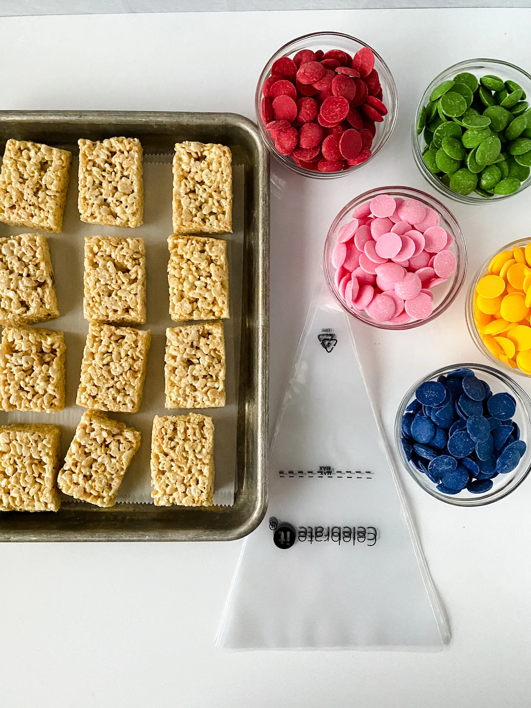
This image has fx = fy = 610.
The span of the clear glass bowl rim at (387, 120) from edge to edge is 10.6 cm.
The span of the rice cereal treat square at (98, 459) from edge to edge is 4.6 cm.
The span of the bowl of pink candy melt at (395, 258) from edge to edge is 10.1 cm.
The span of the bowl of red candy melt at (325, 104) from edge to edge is 10.2 cm.
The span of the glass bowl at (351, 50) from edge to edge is 10.6 cm.
